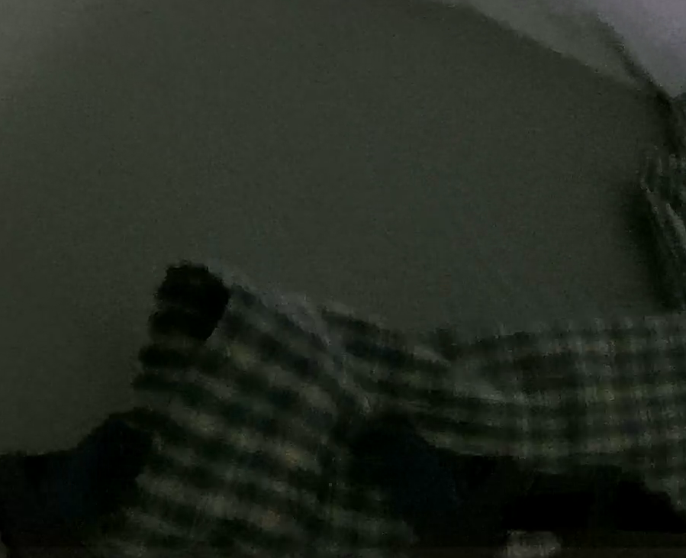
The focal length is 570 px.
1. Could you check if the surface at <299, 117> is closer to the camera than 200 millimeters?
no
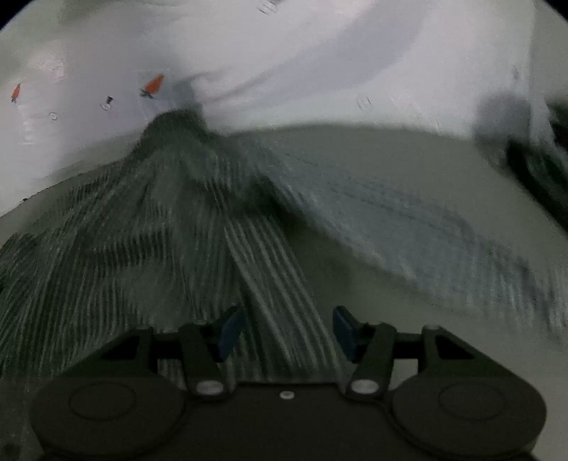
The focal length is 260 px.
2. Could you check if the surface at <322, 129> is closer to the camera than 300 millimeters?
no
